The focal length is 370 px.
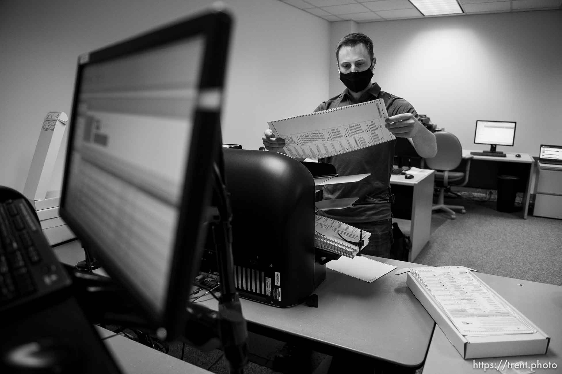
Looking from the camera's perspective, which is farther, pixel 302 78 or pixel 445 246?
pixel 302 78

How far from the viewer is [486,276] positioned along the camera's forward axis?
1267 mm

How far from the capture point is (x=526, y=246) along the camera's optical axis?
11.8 ft

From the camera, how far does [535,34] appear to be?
204 inches

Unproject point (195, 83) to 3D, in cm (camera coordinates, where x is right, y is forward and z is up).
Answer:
(-8, 33, 9)

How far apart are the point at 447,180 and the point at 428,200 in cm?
110

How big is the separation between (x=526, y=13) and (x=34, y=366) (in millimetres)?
6592

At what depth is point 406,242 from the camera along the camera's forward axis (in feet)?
9.68

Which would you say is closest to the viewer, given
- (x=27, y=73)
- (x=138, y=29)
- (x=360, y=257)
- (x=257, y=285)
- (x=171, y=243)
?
(x=171, y=243)

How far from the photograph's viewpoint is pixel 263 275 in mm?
1015

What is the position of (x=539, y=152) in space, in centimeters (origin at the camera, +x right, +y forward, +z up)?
(350, 505, 47)

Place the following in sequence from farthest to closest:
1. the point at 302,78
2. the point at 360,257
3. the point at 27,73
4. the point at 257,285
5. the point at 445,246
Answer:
the point at 302,78 > the point at 445,246 > the point at 27,73 > the point at 360,257 > the point at 257,285

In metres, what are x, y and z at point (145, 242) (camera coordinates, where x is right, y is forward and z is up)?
(-0.15, 0.40, -0.06)

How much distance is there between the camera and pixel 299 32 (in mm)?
5316

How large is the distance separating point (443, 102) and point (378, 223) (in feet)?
16.1

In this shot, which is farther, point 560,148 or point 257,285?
point 560,148

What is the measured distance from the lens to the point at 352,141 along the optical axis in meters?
1.28

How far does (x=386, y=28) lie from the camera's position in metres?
6.13

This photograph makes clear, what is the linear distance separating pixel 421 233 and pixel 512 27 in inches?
151

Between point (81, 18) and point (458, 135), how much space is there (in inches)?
206

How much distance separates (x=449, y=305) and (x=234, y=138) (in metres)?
3.31

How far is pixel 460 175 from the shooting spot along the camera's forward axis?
183 inches
